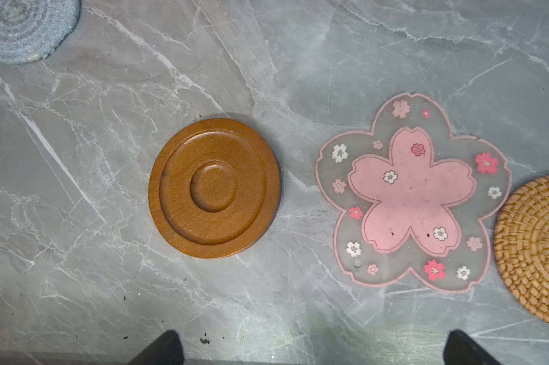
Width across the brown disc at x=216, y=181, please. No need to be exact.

~11 centimetres

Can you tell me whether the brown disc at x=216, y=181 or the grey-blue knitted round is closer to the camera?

The brown disc

